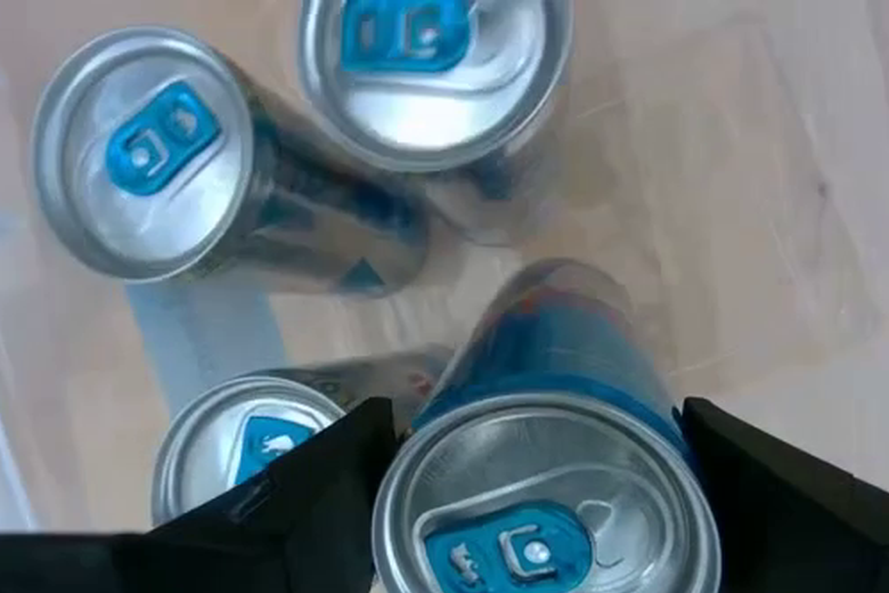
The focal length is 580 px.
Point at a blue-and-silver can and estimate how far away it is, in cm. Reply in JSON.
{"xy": [547, 540], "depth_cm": 7.4}
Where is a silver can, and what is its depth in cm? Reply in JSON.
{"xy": [266, 410], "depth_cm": 10.2}
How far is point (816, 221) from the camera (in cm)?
21.3
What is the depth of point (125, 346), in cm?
26.5
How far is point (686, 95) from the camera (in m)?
0.22
